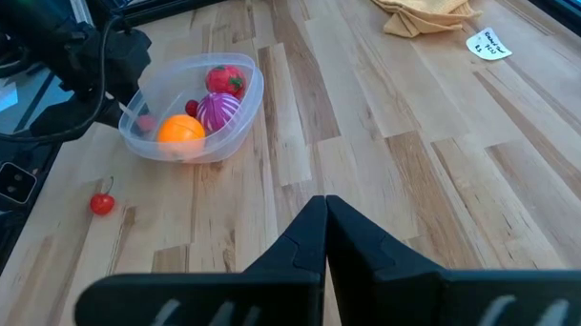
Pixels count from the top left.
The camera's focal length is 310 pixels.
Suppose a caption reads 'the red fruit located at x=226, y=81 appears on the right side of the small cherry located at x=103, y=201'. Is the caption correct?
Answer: Yes
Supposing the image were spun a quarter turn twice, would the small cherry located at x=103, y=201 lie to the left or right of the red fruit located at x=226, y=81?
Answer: Right
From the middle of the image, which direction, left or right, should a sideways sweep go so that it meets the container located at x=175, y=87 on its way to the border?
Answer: Left
